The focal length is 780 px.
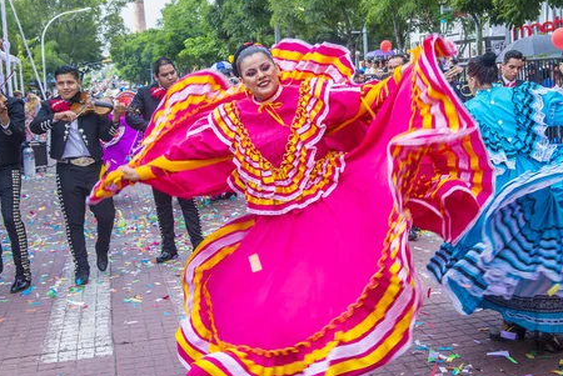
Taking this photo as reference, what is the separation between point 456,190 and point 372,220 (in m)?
0.50

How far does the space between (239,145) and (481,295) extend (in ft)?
5.54

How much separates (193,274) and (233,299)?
40 cm

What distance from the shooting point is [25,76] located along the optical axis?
156 ft

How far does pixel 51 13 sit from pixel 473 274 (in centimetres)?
4991

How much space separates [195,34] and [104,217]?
174ft

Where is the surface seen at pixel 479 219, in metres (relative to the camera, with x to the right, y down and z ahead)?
(1.19, 0.19, 4.63)

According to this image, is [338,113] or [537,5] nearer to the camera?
[338,113]

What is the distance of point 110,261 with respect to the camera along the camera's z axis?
8467 mm

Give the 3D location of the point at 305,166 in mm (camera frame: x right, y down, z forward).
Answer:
(134, -117, 4242)

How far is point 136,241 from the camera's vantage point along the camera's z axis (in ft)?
31.3

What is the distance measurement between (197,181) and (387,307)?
1.48 meters

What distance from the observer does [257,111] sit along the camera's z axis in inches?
173

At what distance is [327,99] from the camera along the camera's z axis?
4.30 metres

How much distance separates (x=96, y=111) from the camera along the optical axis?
741 cm

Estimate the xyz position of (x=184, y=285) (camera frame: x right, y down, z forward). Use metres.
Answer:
(-0.55, 0.56, 4.47)

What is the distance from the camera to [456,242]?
449 cm

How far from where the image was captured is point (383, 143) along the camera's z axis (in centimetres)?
425

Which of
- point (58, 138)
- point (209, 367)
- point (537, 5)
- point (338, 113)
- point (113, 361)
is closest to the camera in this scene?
point (209, 367)

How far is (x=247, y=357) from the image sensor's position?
3725 mm

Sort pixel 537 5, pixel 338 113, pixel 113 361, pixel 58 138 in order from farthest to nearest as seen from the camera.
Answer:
1. pixel 537 5
2. pixel 58 138
3. pixel 113 361
4. pixel 338 113

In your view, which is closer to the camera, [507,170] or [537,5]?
[507,170]

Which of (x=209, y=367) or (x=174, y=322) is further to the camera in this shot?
(x=174, y=322)
